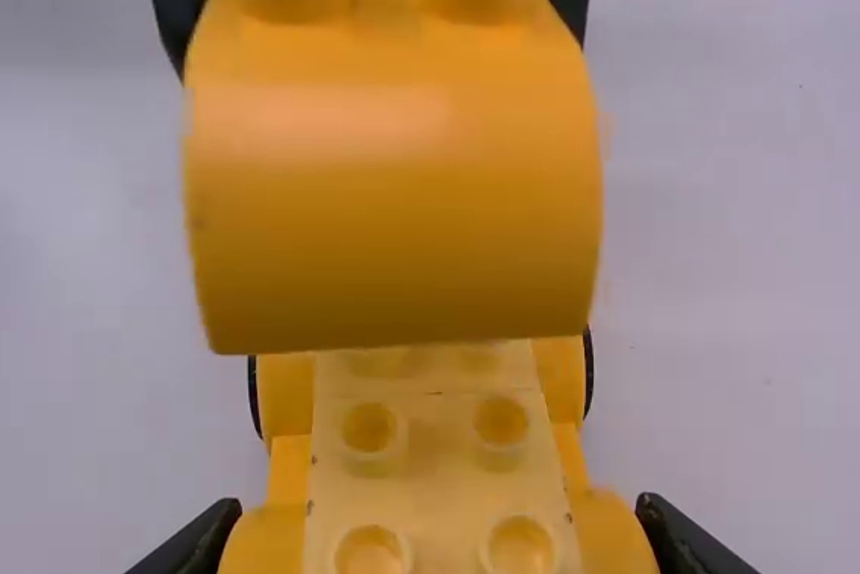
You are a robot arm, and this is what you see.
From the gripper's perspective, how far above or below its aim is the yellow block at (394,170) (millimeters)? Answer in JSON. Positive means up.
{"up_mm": 62}
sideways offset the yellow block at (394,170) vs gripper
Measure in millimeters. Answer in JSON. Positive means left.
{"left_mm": 4}
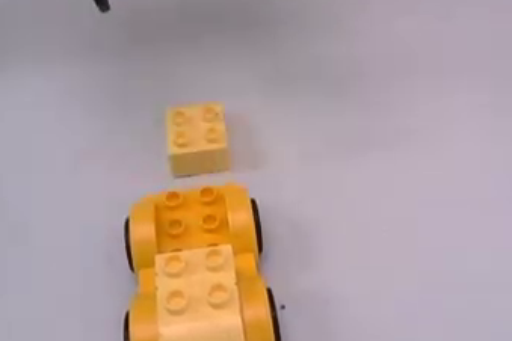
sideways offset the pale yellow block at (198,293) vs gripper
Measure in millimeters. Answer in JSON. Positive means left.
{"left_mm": 31}
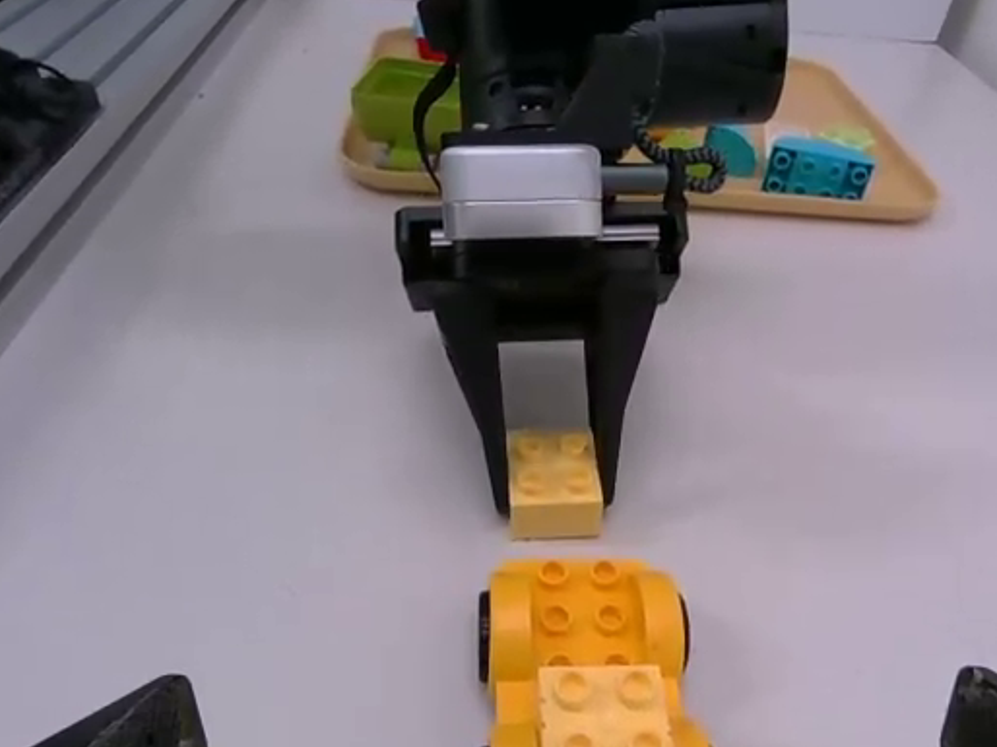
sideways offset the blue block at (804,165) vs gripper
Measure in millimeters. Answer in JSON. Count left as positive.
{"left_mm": -140}
